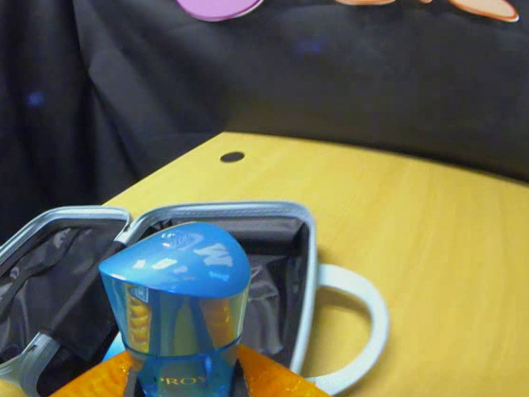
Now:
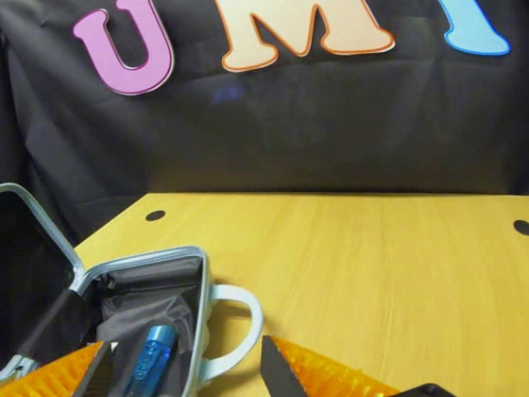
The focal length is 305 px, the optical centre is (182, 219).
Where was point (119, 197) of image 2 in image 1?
[190, 133]
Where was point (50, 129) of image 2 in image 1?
[118, 60]
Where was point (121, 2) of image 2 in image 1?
out of view
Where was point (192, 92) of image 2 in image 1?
[289, 22]
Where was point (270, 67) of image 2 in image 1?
[388, 6]
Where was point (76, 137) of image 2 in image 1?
[147, 68]
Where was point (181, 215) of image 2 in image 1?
[265, 161]
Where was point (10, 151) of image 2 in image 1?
[71, 80]
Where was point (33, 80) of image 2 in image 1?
[99, 8]
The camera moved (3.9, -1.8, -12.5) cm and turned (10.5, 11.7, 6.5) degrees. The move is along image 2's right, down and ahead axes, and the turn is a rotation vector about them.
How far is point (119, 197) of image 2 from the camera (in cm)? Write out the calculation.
Same point in image 1: (190, 133)
Lens distortion: too large to triangulate
Depth ≈ 104.2 cm
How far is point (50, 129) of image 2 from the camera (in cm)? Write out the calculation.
Same point in image 1: (118, 60)
Lens distortion: too large to triangulate
Depth ≈ 100.4 cm
